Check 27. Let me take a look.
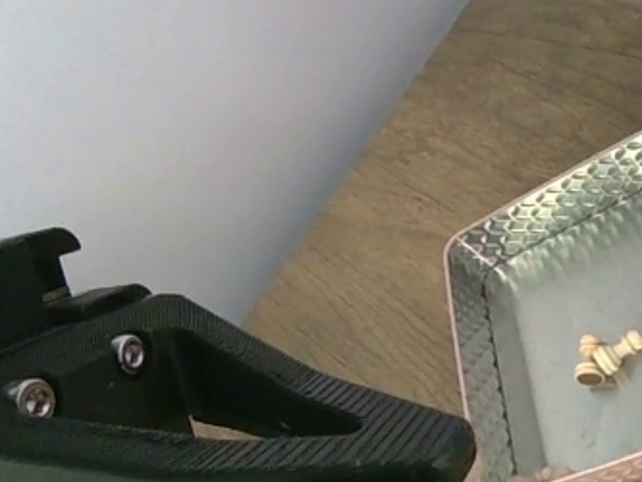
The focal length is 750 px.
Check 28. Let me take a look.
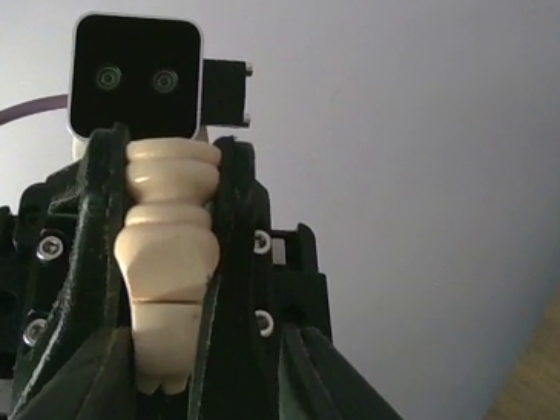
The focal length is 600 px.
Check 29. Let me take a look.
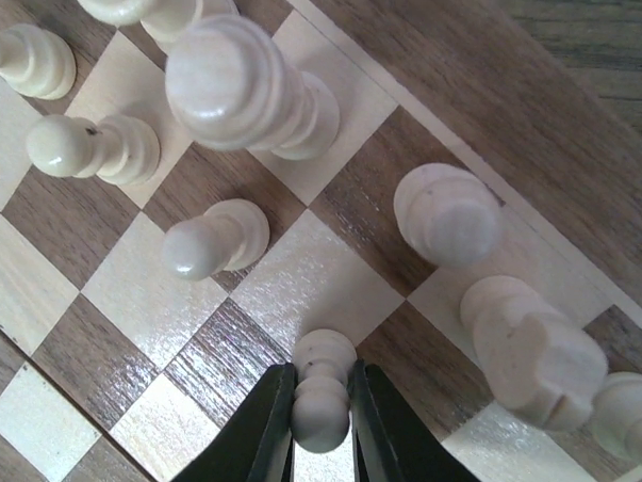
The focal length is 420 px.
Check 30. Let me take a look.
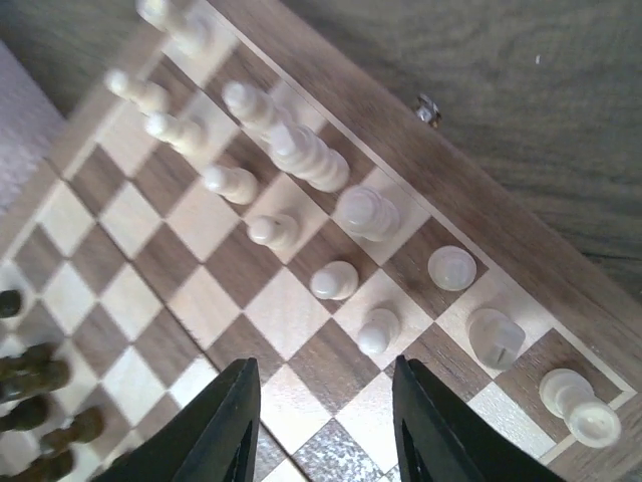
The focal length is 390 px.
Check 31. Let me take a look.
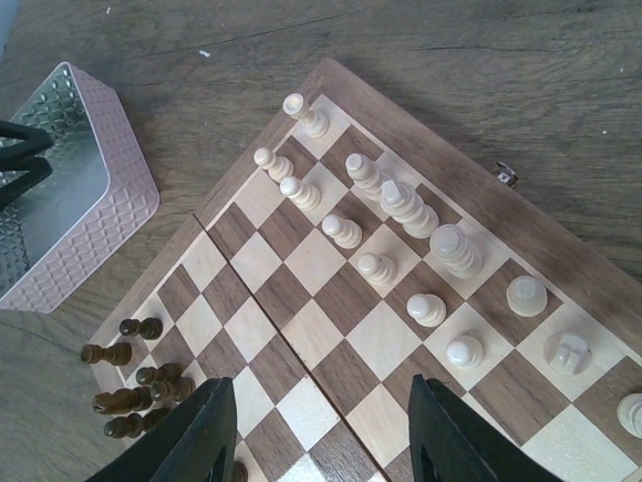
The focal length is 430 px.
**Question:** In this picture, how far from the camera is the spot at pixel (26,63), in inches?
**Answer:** Its depth is about 21 inches.

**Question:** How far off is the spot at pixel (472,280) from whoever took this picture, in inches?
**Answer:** Somewhere near 8 inches.

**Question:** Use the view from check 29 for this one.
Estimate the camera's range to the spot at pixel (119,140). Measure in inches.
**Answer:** 3 inches, roughly.

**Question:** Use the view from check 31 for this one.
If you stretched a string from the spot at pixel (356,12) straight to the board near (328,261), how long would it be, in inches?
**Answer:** Looks like 8 inches.

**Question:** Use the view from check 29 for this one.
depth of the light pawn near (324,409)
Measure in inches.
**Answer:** Looks like 3 inches.

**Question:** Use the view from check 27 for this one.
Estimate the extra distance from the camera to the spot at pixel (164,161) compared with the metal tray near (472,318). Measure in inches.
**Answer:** Something like 8 inches.

